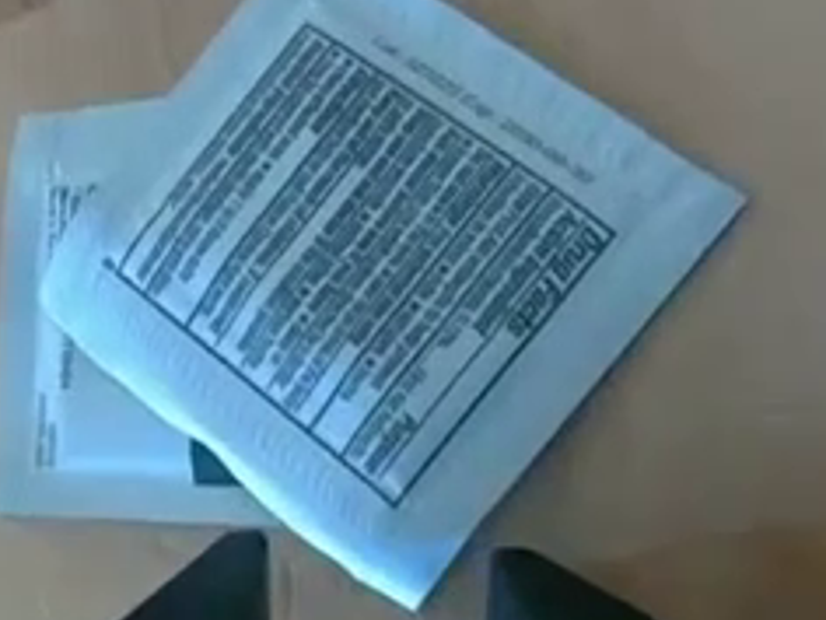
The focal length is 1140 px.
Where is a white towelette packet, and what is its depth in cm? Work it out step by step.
Position in the image: (386, 250)
Opposite edges: (219, 455), (527, 59)
Size in pixels = sqrt((527 - 219)**2 + (455 - 59)**2) = 502 px
Physical size ~ 5.1 cm
Distance = focal length * physical size / size in pixels = 1140 * 5.1 / 502 = 11.6 cm
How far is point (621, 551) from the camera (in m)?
0.11
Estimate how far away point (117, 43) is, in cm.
13.7
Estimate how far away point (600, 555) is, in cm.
10.8
